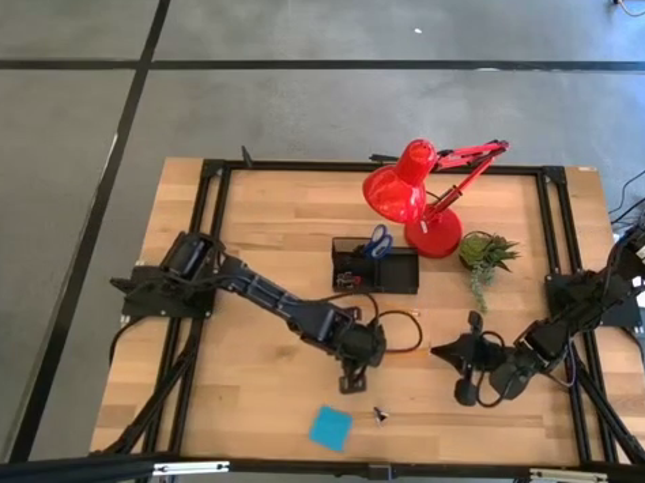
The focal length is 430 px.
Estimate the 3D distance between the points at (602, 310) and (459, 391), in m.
0.303
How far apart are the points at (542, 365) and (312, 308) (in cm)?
43.0
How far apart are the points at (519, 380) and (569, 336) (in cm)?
11.9
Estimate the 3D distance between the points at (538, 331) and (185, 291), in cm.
70.1
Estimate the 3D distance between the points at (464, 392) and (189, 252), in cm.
56.1
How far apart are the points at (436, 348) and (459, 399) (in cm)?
12.2
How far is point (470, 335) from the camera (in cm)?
83.6
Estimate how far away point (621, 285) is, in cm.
67.5
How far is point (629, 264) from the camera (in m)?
0.726
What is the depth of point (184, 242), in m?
0.695
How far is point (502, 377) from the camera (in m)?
0.765
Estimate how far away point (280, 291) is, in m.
0.734
